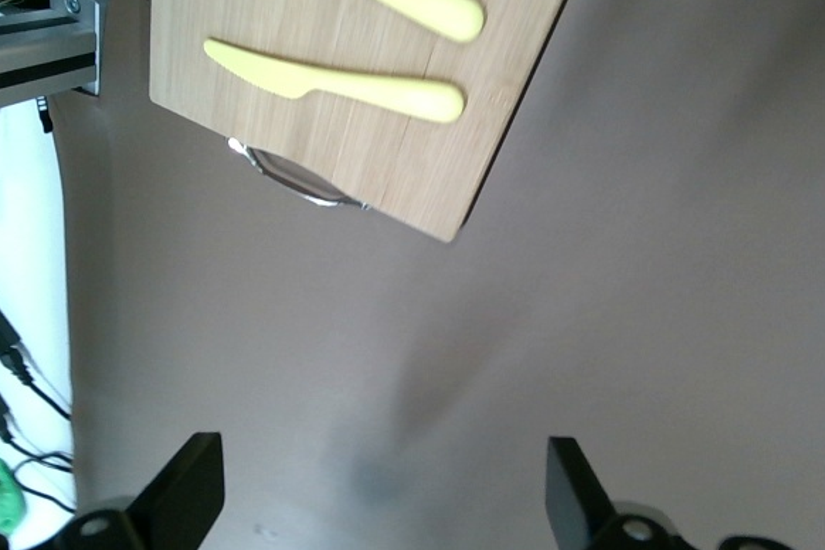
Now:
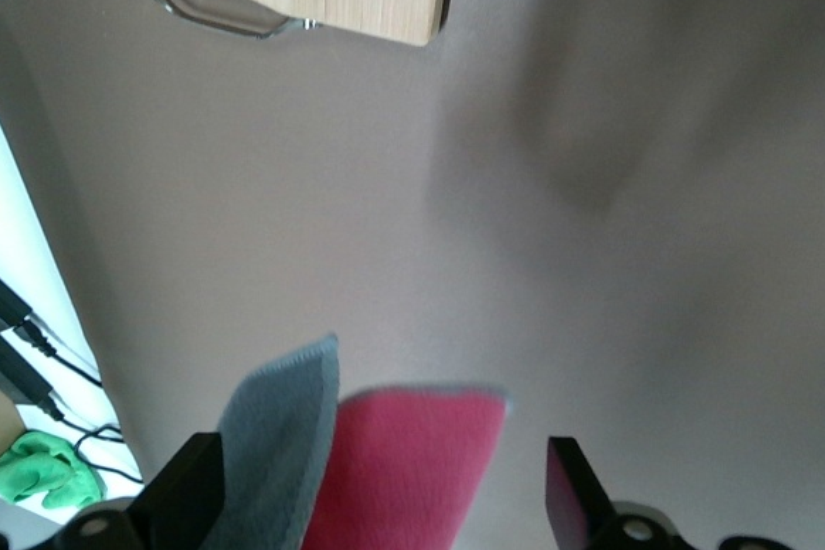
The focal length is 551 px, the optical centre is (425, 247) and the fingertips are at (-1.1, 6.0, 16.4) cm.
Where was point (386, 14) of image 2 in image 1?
[425, 217]
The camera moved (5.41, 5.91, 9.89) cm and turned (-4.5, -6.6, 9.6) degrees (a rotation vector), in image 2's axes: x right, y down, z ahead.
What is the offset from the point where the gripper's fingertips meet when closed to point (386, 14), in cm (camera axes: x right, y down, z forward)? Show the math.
Same point in image 1: (425, 217)
Lens distortion: small
With the camera's turn undone = (425, 217) rotated by (4.5, 6.6, -9.6) degrees = (480, 168)
Shift in y = 168 − 14 = 154 px
Pixels from centre = 168 − 247 = -79 px
Depth = (focal length × move down − pixels from centre × move ahead) / shift = (551 × 5.91 − (-79) × 9.89) / 154 = (3256.41 − (-781.31)) / 154 = 4037.72 / 154 = 26.2 cm
Right of the camera = (x − centre x) × depth / focal length = (386 − 425) × 26.2 / 551 = -1.9 cm
Down from the camera = (y − centre y) × depth / focal length = (14 − 247) × 26.2 / 551 = -11.1 cm
Offset = (right, down, depth) − fingertips = (-1.9, -11.1, 26.2) − (-1.1, 6.0, 16.4) = (-0.8, -17.1, 9.8) cm
Between the fingers? no
